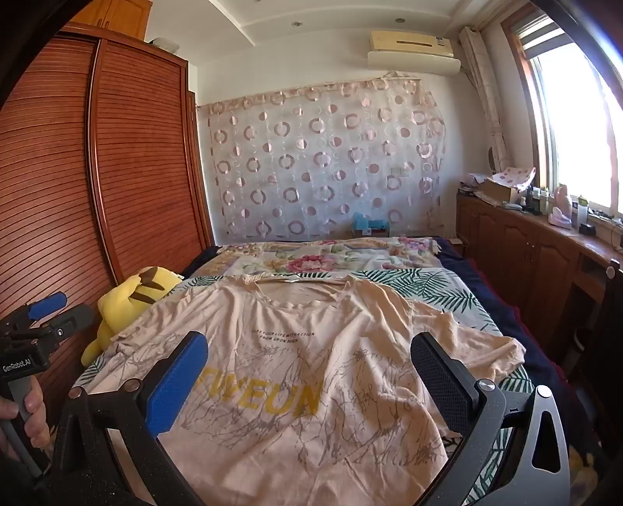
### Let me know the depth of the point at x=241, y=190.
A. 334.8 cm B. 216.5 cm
B

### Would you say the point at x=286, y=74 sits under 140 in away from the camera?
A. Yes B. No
A

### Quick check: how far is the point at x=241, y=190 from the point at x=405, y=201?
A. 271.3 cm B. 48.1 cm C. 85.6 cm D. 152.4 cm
D

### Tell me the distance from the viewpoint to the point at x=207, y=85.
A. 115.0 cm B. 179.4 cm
B

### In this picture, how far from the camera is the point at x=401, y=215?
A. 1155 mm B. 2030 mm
B

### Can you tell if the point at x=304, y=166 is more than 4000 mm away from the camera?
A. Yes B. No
B

